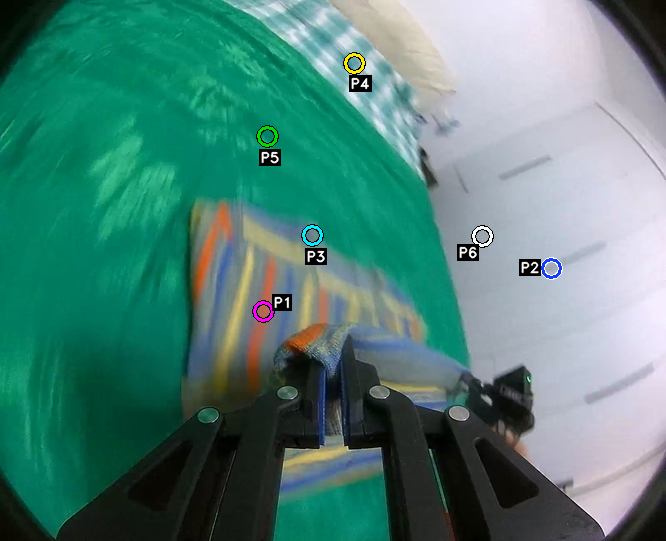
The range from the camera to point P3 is 319 mm.
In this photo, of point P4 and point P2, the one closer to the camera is point P4.
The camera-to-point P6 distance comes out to 1488 mm.
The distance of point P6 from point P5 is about 1614 mm.
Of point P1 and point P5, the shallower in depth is point P1.
